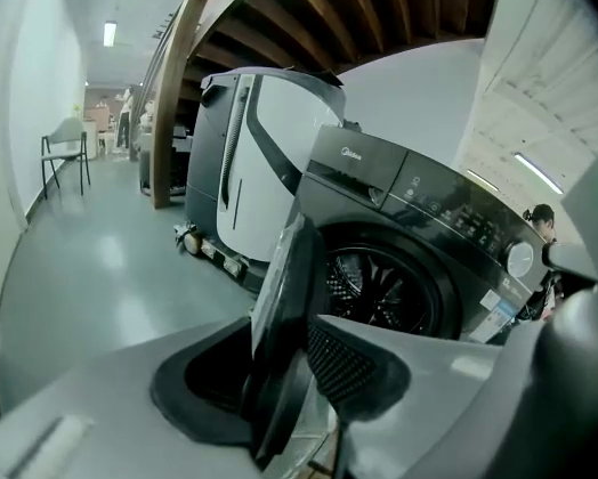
> What depth would a depth sensor at the camera report for the white appliance at pixel [250, 165]?
60.9 cm
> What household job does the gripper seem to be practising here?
Opening or closing a washing machine door
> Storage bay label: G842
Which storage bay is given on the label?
The label gives storage bay G842.
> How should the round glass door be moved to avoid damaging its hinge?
Swing it gently, without forcing it
> Estimate how far point [172, 138] lies from point [184, 325] in the physical scene.
130.4 cm
> Please tell me the depth of point [172, 138] as seen from the camera.
98.1 cm
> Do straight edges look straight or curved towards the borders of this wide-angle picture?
Curved, from lens distortion
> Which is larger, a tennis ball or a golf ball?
A tennis ball
